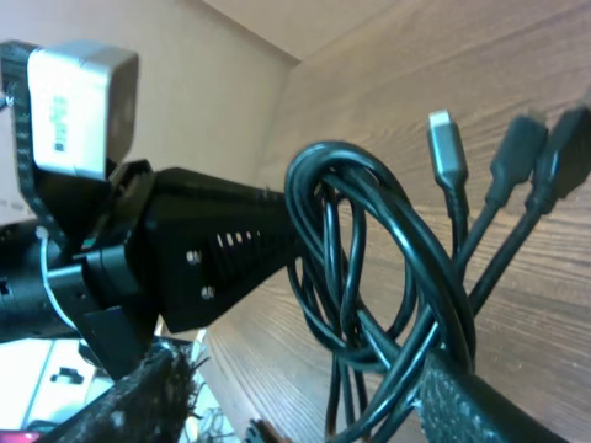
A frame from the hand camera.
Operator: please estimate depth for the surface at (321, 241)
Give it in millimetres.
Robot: I'd estimate 157 millimetres.
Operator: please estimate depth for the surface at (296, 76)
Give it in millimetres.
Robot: I'd estimate 1016 millimetres.
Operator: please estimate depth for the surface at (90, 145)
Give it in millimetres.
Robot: I'd estimate 139 millimetres.
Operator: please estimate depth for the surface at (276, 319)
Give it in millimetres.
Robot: I'd estimate 702 millimetres.
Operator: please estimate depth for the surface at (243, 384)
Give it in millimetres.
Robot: I'd estimate 737 millimetres.
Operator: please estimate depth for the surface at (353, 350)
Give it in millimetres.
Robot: I'd estimate 162 millimetres.
